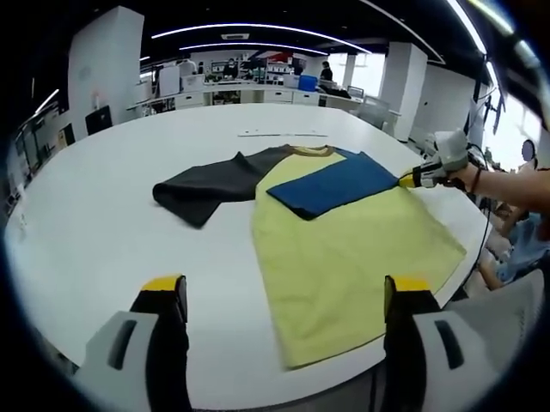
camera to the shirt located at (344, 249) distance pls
222mm

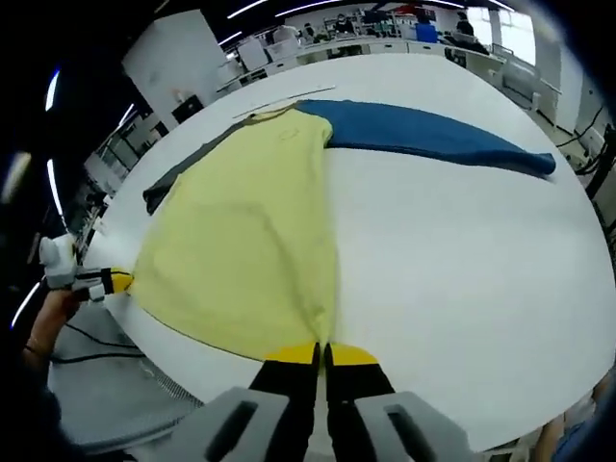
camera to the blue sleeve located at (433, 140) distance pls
186mm

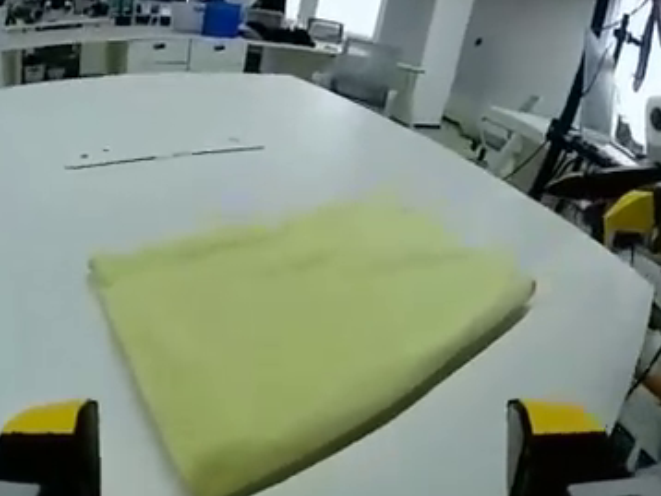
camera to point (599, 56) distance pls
652mm

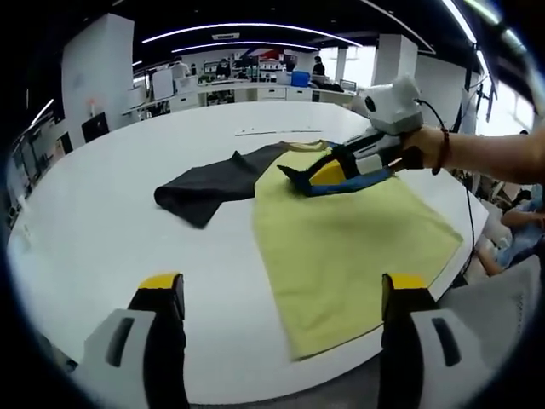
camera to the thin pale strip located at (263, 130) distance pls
539mm

